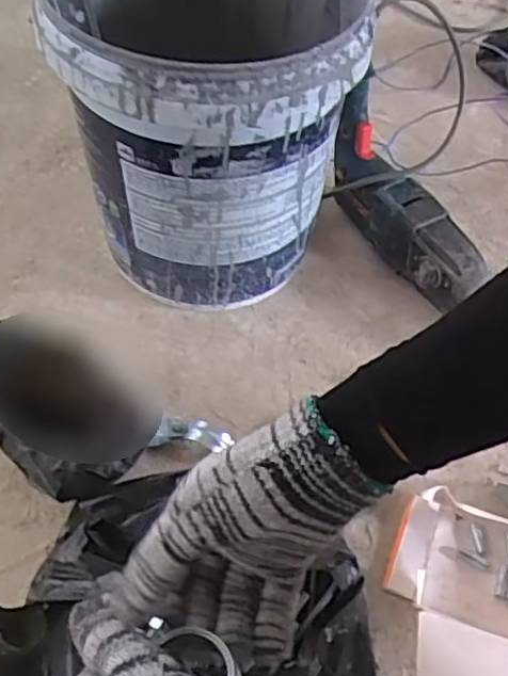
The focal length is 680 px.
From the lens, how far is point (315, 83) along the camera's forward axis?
0.563m

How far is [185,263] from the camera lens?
0.743 meters

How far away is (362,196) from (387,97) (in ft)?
1.060

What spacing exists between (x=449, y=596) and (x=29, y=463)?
407mm

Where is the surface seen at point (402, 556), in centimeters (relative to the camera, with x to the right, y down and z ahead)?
(14.3, 20.9, 66.3)

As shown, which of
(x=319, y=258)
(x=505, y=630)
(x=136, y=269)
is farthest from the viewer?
(x=319, y=258)

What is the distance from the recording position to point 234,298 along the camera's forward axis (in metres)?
0.799

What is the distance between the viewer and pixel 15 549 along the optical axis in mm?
666

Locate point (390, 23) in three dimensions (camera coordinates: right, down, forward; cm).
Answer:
(24.9, -57.5, 121.6)

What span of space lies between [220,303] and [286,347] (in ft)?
0.306

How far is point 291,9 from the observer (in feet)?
2.476

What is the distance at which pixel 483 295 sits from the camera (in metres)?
0.370

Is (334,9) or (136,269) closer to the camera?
(334,9)

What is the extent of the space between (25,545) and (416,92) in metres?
0.874

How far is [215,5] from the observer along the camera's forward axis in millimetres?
784

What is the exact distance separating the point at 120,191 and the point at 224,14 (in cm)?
27.2

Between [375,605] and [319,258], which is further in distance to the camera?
[319,258]

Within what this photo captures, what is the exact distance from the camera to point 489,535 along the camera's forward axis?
26.65 inches

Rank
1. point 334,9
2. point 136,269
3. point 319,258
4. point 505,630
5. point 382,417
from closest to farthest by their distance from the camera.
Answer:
1. point 382,417
2. point 505,630
3. point 334,9
4. point 136,269
5. point 319,258

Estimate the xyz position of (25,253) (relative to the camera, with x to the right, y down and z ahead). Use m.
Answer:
(-0.291, -0.108, 0.875)

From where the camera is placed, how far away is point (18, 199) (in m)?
0.929

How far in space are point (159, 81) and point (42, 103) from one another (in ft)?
1.992
